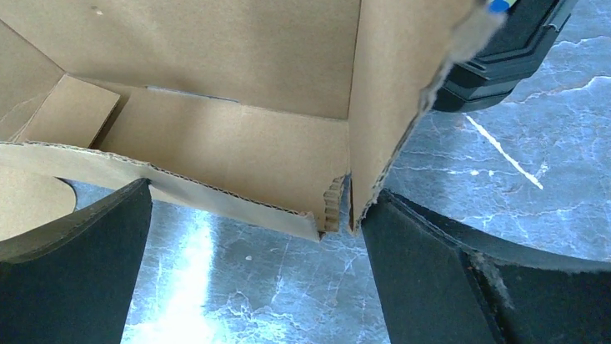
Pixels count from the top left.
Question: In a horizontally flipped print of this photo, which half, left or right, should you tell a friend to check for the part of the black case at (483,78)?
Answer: left

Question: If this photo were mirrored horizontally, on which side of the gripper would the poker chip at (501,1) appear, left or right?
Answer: left

